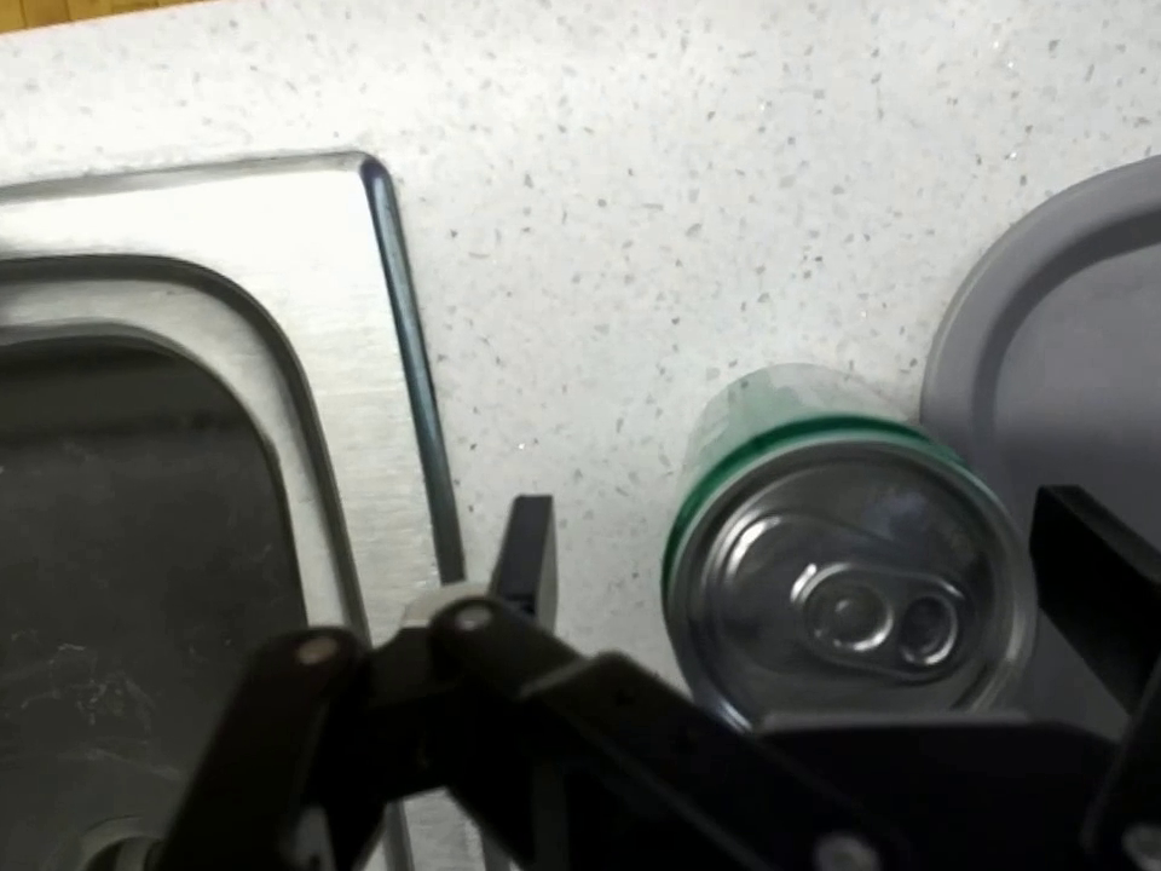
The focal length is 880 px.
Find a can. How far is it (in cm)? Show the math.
Position in the image: (853, 596)
Endpoints: (665, 552), (1015, 528)
Apparent span = sqrt((1015 - 665)**2 + (552 - 528)**2) = 351 px
Physical span ~ 5.1 cm
Depth = focal length * physical span / apparent span = 880 * 5.1 / 351 = 12.8 cm
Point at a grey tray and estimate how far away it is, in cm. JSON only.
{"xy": [1159, 373], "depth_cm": 21.8}
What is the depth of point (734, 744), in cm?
8.2
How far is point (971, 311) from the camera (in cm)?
20.4
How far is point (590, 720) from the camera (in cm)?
8.8
